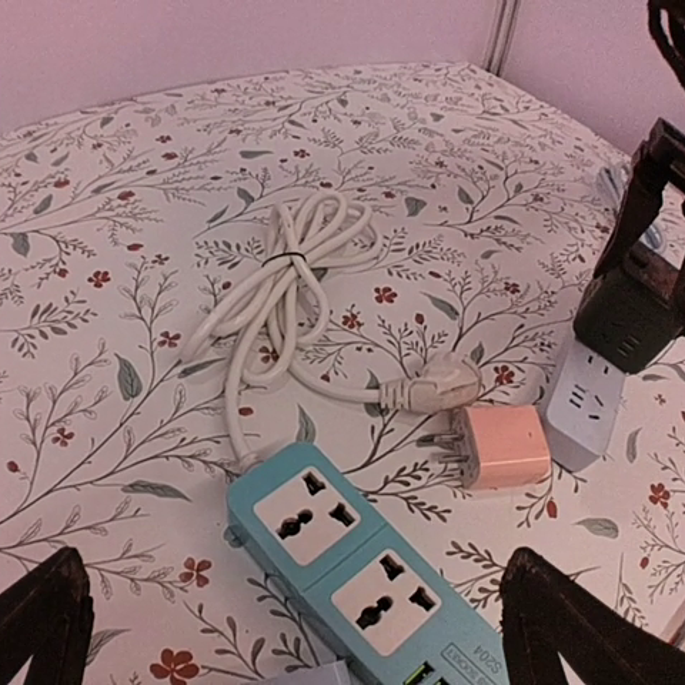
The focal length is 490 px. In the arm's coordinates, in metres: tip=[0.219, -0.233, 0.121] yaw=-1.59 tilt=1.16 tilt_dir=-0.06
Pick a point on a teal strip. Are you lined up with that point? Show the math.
Teal strip: pixel (368, 571)
Spot straight below the gripper: (272, 638)
Offset right in the picture ≈ 0.038 m
Offset up in the picture ≈ 0.025 m
Picture right, in the arm's axes = (cos(yaw), sin(yaw)) = (cos(-1.59), sin(-1.59)) = (-0.019, -1.000)
Picture up, in the arm's axes = (-sin(yaw), cos(yaw)) = (1.000, -0.019)
Move = offset right · picture right + offset up · picture up = 0.038 · (-0.019, -1.000) + 0.025 · (1.000, -0.019) = (0.024, -0.038) m
Goal = tip + move = (0.219, -0.233) + (0.024, -0.038) = (0.243, -0.271) m
Distance to move = √(0.024² + (-0.038)²) = 0.045 m
Lined up (within 0.02 m)? 0.045 ≥ 0.02, so no
